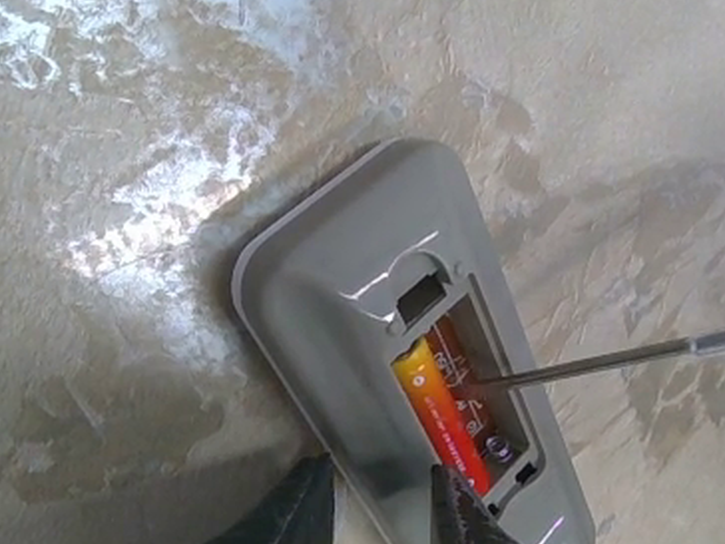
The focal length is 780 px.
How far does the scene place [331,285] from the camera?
12.8cm

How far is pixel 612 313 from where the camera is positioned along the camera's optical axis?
0.692 ft

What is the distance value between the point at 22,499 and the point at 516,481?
3.97 inches

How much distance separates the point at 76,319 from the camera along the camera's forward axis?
12.5 cm

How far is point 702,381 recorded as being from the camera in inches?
9.86

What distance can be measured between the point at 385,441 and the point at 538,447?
4.3cm

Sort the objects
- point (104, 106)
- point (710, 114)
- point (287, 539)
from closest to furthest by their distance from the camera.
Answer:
point (287, 539)
point (104, 106)
point (710, 114)

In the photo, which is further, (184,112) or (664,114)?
(664,114)

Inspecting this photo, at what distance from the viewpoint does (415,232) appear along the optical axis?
0.447 feet

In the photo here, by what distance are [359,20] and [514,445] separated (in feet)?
0.299

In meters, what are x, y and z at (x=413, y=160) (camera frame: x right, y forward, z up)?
(0.009, 0.138, 0.019)

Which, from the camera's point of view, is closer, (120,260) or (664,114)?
(120,260)

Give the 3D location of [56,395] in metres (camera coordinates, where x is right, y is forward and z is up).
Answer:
(-0.048, 0.125, -0.020)

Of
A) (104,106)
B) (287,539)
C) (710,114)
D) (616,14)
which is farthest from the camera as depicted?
(710,114)

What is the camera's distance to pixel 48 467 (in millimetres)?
127

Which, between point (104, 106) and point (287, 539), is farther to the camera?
point (104, 106)

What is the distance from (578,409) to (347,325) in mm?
106

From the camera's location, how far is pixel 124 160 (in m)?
0.125

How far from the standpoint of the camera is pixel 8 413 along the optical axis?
122 mm

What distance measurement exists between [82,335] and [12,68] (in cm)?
4.0

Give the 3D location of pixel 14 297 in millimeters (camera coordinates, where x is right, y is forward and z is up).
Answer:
(-51, 119, -4)

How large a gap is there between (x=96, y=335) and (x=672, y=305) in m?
0.170

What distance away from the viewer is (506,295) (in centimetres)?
15.3
